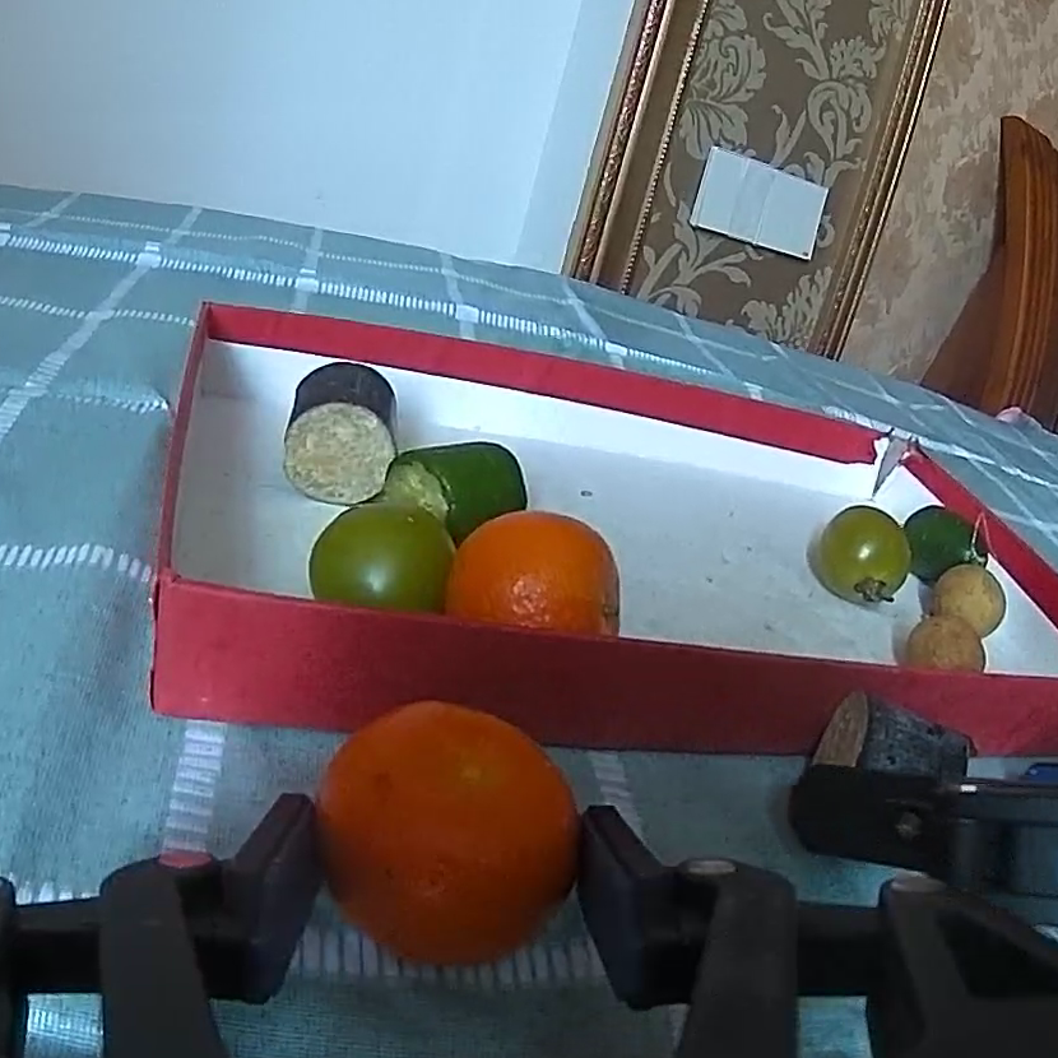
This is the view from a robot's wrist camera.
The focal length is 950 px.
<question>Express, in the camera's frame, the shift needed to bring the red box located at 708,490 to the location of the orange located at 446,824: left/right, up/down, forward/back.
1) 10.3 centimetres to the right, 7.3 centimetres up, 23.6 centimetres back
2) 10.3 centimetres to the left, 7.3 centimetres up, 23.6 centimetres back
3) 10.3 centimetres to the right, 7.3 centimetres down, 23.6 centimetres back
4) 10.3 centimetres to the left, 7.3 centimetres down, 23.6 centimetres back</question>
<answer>4</answer>
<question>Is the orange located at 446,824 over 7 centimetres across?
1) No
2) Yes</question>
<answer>1</answer>
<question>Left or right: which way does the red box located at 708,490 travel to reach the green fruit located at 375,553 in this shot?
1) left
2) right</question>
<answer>1</answer>
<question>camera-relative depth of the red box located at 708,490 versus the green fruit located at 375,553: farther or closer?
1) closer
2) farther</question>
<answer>2</answer>
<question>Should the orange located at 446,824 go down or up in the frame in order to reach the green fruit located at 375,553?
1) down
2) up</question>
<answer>2</answer>
